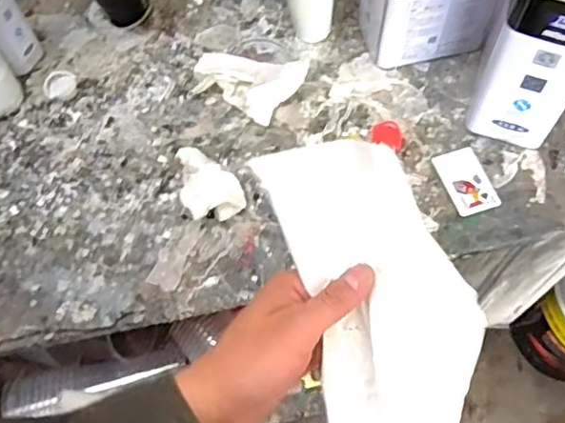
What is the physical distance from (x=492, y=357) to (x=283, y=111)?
966 millimetres

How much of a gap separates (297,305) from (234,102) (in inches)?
18.00

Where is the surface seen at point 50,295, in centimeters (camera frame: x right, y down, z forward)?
(-24.9, 8.6, 67.7)

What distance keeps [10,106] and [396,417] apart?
622 mm

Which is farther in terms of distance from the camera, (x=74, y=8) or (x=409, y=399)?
(x=74, y=8)

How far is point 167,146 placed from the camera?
737mm

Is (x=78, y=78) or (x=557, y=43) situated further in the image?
(x=78, y=78)

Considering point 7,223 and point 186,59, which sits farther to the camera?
point 186,59

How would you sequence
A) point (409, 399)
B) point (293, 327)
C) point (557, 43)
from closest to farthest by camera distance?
1. point (293, 327)
2. point (409, 399)
3. point (557, 43)

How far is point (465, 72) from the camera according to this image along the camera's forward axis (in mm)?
760

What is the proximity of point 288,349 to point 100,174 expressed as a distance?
0.470 meters

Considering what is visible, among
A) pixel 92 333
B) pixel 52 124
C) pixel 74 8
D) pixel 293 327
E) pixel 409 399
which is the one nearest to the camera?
pixel 293 327

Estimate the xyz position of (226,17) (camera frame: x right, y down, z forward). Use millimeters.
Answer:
(-82, -288, 830)

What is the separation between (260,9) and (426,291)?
0.594m

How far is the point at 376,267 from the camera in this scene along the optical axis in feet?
1.167

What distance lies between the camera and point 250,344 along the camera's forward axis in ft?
1.119

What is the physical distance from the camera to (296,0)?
0.739 meters

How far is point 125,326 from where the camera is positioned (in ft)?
2.218

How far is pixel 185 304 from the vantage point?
672 millimetres

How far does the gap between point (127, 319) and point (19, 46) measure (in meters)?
0.394

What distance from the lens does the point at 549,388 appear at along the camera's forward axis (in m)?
1.354

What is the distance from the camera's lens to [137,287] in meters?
0.675

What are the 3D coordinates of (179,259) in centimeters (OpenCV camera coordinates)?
(-11.3, 5.0, 68.0)
